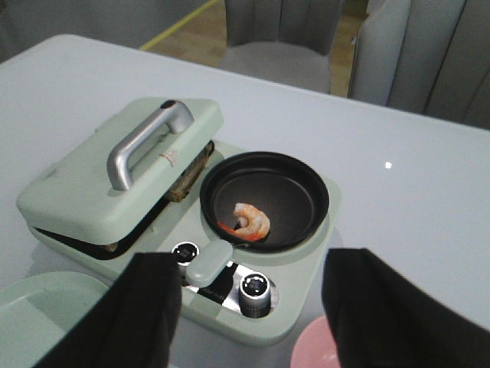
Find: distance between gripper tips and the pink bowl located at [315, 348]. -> 282 millimeters
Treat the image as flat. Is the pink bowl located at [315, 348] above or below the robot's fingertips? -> below
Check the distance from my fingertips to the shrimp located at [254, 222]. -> 337 millimeters
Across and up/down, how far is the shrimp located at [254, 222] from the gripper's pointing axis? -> 9 millimeters right, 141 millimeters down
